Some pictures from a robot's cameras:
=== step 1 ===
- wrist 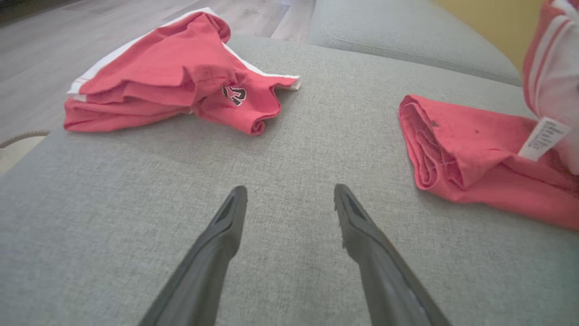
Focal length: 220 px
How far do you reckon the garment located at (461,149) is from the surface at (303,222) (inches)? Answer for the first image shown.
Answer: 4.7 inches
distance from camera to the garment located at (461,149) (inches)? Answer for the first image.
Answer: 5.9 inches
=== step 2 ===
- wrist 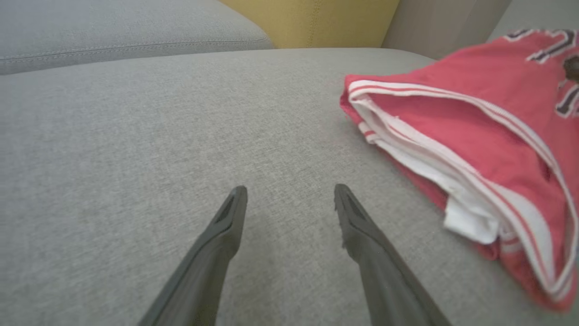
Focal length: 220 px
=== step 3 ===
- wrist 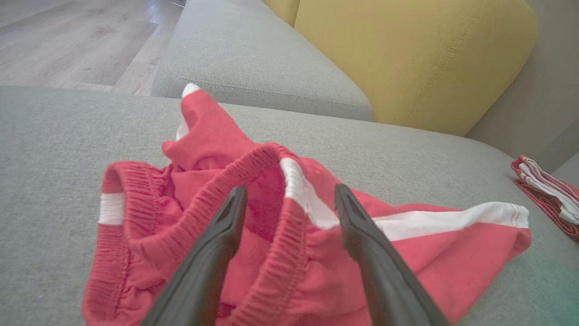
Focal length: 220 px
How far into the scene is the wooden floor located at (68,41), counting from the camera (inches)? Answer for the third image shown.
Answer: 45.0 inches
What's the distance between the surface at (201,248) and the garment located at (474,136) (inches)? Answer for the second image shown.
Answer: 6.8 inches
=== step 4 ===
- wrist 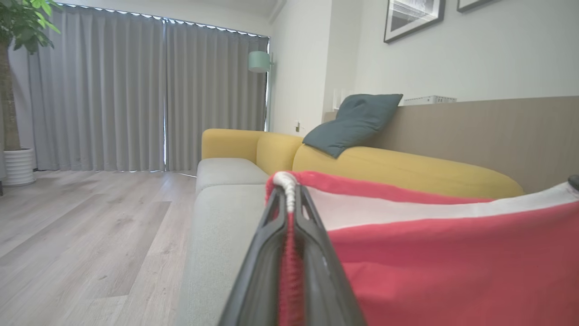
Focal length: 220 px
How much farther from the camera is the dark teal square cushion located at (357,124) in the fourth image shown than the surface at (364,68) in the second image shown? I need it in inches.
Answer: 31.1 inches
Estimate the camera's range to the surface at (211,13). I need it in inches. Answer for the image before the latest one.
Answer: 32.3 inches
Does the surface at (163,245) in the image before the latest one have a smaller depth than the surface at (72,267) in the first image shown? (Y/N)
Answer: Y
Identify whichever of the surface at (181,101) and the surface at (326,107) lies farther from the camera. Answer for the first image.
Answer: the surface at (326,107)
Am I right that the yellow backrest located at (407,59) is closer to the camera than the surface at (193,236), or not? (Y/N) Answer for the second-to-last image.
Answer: N
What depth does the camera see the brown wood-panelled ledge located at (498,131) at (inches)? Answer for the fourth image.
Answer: 26.6 inches
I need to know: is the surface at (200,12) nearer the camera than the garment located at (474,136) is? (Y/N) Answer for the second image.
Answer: N
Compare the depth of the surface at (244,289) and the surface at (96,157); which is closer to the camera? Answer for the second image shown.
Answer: the surface at (244,289)
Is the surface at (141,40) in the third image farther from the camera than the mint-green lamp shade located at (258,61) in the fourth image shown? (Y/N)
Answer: N
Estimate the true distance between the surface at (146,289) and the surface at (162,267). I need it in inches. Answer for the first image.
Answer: 0.5 inches
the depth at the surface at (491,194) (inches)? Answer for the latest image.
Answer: 20.2 inches
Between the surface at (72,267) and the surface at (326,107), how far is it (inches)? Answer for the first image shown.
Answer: 9.0 inches
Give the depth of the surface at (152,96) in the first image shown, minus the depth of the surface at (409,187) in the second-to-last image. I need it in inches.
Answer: -4.0 inches
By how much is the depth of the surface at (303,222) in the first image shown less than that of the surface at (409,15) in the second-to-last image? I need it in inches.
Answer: 16.7 inches
